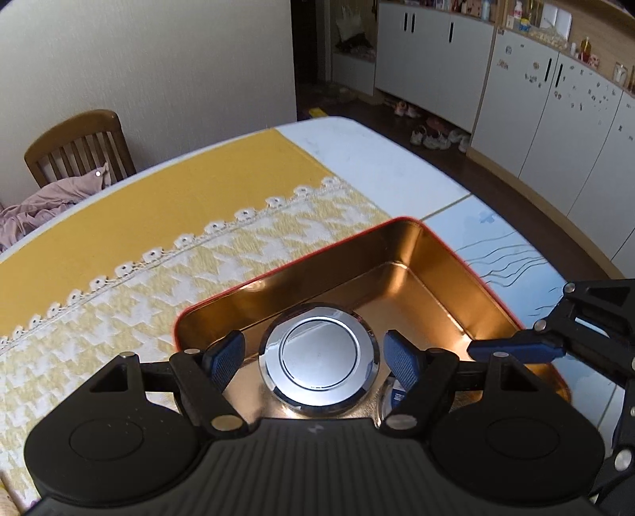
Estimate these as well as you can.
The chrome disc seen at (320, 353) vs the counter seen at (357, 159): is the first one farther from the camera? No.
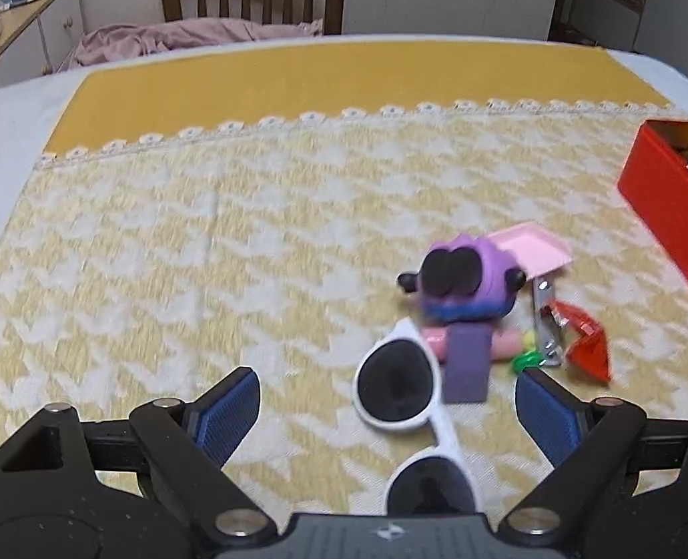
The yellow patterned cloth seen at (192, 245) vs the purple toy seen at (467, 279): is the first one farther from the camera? Yes.
